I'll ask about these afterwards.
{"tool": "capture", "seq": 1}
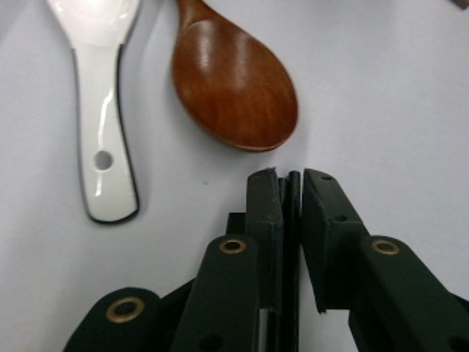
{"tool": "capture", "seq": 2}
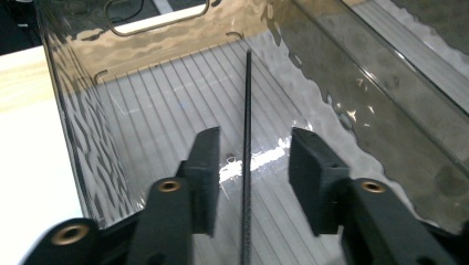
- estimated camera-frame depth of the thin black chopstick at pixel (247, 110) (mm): 205
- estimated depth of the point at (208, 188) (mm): 76
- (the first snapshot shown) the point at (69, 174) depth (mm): 121
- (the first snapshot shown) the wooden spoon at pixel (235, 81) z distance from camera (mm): 113
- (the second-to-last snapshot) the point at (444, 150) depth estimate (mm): 120
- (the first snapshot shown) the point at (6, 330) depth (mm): 103
